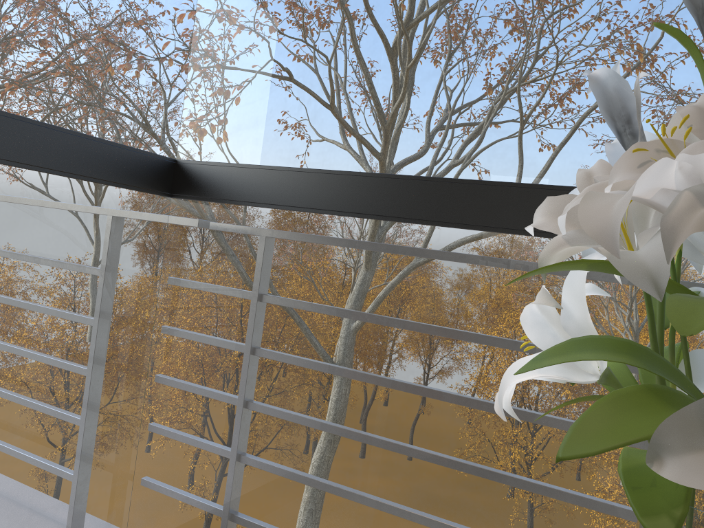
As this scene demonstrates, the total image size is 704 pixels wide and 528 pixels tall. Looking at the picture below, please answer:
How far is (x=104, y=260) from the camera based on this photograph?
5955 millimetres

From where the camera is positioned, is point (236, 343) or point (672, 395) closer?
point (672, 395)

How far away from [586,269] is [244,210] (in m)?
13.7

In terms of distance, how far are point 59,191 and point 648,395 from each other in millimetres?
3692

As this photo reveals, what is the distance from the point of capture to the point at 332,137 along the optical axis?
3769 mm

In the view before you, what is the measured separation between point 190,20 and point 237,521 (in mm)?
4091

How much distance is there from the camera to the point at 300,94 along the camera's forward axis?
3896 mm

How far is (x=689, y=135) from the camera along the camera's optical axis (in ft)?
1.74

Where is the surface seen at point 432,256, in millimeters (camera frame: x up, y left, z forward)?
(10, -704, 5317)

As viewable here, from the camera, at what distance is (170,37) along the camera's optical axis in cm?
405

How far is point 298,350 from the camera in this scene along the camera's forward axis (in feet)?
124

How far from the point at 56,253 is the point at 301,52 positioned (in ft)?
6.35

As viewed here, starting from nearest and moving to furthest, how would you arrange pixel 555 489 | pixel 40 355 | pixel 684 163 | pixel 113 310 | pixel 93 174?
pixel 684 163
pixel 93 174
pixel 555 489
pixel 40 355
pixel 113 310

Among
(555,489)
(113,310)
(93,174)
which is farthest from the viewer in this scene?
(113,310)

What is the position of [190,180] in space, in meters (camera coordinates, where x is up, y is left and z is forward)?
(0.18, 0.39, 1.45)

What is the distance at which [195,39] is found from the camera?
10.8m

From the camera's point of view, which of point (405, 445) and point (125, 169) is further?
point (405, 445)

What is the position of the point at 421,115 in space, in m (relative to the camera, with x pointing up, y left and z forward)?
(0.83, -0.40, 3.54)

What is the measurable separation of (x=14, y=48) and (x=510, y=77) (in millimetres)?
17232

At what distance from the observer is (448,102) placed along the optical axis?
15431 mm

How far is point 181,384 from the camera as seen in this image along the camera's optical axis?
6170 millimetres

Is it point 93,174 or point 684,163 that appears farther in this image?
point 93,174

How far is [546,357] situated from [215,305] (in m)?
38.8
